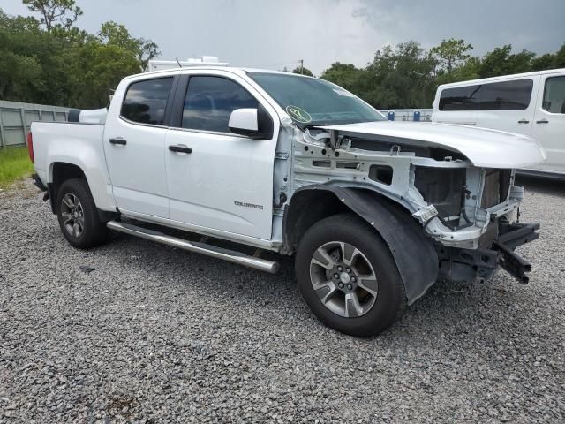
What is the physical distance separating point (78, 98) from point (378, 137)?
4469 centimetres

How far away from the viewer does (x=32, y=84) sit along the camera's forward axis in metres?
34.9

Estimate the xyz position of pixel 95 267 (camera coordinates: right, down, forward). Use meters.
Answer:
(-1.94, 0.57, 4.38)

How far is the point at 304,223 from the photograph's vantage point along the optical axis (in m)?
3.29

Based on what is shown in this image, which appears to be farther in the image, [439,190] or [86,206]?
[86,206]

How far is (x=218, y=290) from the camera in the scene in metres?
3.79

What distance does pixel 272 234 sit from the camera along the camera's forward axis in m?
3.27

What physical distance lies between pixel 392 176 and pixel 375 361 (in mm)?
1205

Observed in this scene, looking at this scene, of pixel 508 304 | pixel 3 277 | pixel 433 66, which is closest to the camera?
pixel 508 304

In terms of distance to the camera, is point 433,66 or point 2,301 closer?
point 2,301

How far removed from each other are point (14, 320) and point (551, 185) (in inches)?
395

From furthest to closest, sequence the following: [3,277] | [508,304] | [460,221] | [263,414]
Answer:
[3,277]
[508,304]
[460,221]
[263,414]

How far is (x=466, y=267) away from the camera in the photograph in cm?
279

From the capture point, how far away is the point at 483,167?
2512 millimetres

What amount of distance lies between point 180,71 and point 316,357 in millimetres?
2788

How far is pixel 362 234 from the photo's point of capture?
2771mm

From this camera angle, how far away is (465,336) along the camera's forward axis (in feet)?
9.84

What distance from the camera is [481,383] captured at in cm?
251

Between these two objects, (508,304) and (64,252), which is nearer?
(508,304)

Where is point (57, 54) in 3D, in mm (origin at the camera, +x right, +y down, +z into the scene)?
(-20758, -14559, 39000)

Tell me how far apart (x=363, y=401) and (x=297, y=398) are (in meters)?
0.37

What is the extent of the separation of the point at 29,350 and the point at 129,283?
1156 mm

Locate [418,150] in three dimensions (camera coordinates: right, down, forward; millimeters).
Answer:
(895, -405, 2789)
